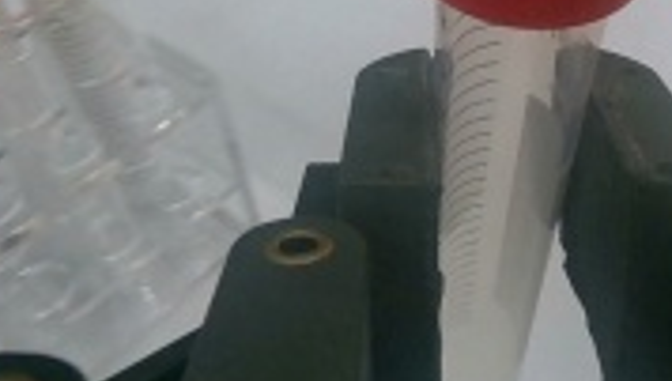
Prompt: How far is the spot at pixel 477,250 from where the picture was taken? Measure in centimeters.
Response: 9 centimeters

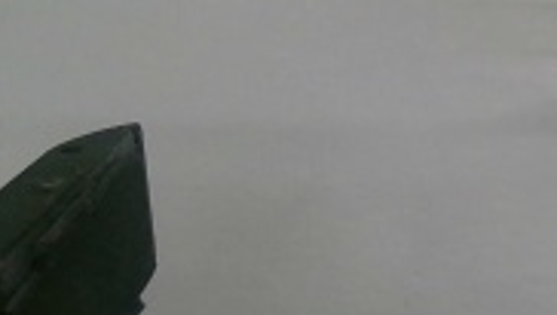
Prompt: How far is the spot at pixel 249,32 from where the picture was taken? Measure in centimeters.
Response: 23 centimeters

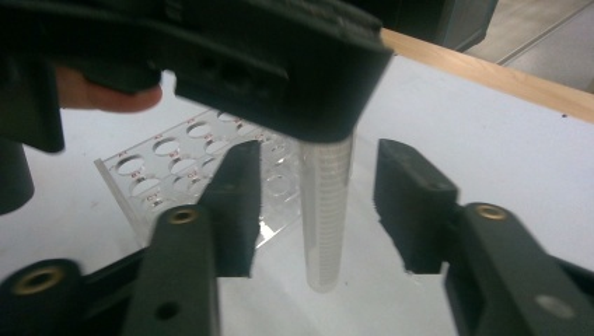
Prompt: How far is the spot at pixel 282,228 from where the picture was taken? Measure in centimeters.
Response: 23 centimeters

